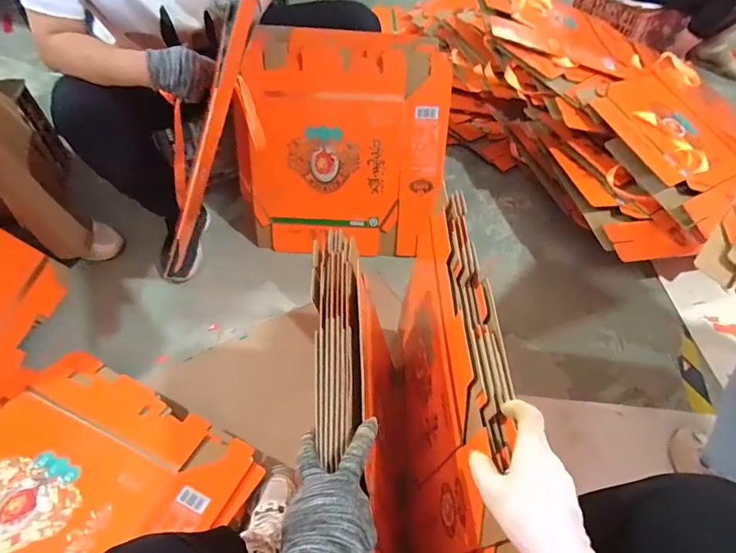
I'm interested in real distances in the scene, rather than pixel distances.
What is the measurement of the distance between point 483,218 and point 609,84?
437 millimetres

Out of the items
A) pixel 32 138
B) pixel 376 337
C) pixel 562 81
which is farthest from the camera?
pixel 562 81

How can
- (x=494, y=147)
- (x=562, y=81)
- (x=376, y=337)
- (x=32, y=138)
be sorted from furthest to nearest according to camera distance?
(x=494, y=147) > (x=562, y=81) > (x=32, y=138) > (x=376, y=337)

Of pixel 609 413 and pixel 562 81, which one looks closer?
pixel 609 413

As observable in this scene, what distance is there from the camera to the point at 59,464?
74.2 cm

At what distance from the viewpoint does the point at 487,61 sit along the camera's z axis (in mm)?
1221

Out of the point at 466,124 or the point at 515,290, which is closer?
the point at 515,290

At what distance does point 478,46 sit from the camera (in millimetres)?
1219

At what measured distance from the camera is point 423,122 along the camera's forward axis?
98.1 centimetres

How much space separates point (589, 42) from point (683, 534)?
4.072ft

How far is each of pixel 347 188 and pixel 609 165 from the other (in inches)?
24.09

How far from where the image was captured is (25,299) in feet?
3.288

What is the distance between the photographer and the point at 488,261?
3.759 feet

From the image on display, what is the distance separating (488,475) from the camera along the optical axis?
39.8 cm

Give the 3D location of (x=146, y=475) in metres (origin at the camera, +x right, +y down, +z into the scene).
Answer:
(-0.367, 0.330, 0.740)

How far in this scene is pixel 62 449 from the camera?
75.7cm

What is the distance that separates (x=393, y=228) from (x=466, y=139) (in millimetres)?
496

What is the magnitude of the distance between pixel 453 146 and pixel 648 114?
53.3 centimetres

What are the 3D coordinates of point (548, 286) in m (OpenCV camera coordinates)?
(0.452, 0.026, 1.116)

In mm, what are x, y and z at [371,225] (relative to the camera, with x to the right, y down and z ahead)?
(9, -125, 1097)

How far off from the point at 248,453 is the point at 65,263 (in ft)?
2.242

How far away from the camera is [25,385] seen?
2.780 feet
